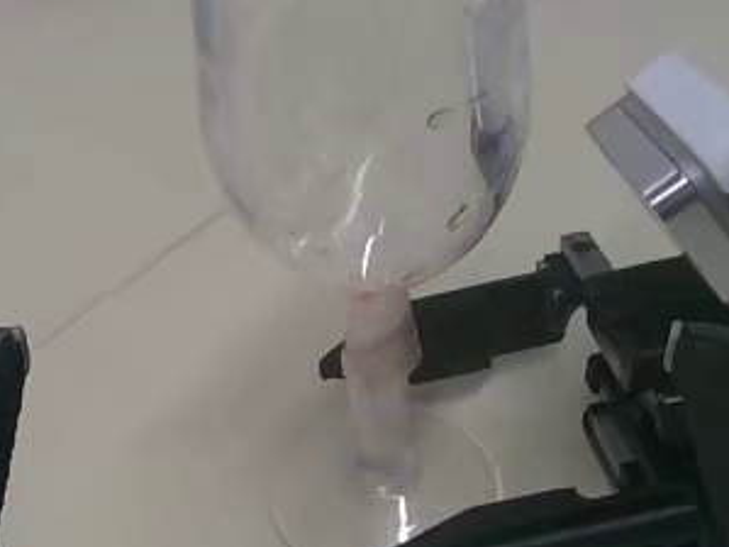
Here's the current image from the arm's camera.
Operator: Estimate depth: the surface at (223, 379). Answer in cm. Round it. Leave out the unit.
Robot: 32
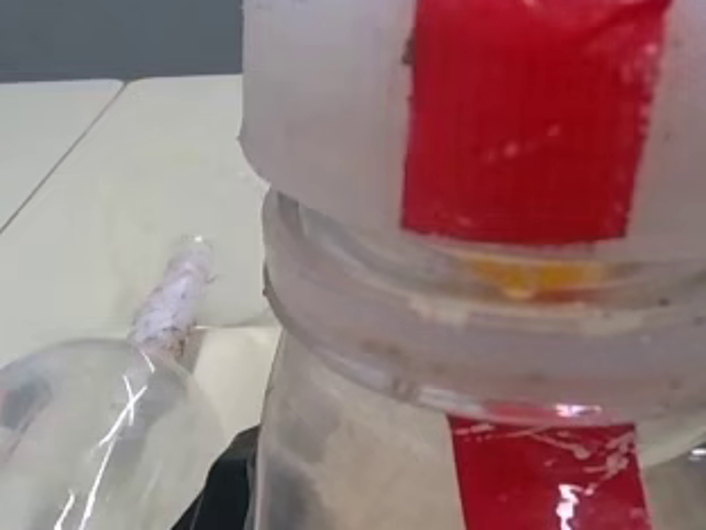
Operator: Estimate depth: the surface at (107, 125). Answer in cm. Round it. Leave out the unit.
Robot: 54
